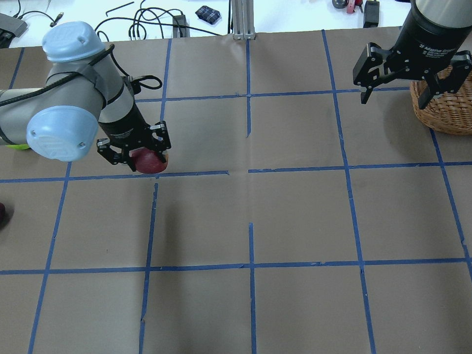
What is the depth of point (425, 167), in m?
0.862
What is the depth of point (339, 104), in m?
0.952
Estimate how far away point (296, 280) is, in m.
0.766
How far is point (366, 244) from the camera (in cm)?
79.4
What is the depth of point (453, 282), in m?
0.747
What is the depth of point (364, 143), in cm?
89.9
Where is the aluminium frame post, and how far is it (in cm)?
(243, 19), 99.9 cm
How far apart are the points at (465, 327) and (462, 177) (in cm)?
34.7
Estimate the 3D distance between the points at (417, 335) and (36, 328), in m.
0.815
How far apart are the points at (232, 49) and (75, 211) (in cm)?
64.4
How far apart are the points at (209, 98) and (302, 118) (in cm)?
27.2
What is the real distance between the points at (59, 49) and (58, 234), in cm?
53.4
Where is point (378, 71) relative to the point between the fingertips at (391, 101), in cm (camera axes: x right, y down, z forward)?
-4.2, -3.3, -5.2
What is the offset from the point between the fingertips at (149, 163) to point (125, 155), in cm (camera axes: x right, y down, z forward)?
-2.9, -1.4, -7.0
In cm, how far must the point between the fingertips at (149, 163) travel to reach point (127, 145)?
10.1
